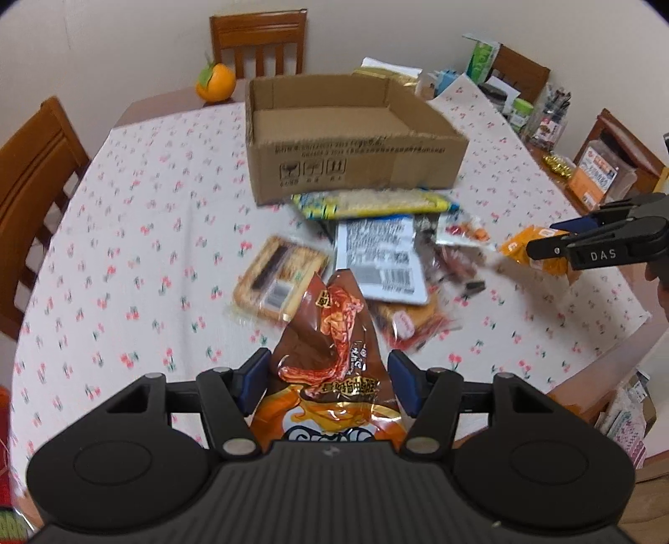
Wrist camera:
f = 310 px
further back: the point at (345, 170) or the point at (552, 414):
point at (345, 170)
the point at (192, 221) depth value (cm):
31.4
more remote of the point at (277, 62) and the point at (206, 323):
point at (277, 62)
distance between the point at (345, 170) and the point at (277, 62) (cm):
111.4
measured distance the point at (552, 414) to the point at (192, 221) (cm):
34.4
